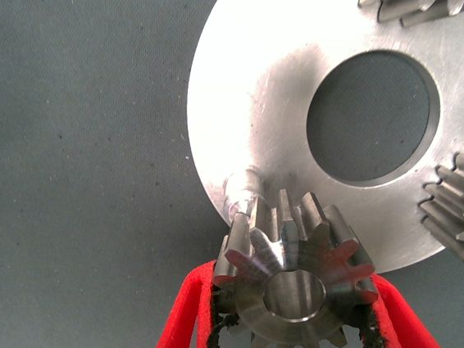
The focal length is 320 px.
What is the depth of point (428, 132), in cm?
13.1
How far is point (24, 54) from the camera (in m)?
0.115
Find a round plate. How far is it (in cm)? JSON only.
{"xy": [265, 55], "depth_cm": 11.1}
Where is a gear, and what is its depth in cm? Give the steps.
Location: (288, 276)
Opposite edges: (237, 213), (344, 335)
Span in pixels = √((344 - 237)² + (335 - 213)²) = 162 px
Real span ≈ 4.3 cm
Depth = focal length · real span / span in pixels = 320 · 4.3 / 162 = 8.5 cm
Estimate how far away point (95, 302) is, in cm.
15.8
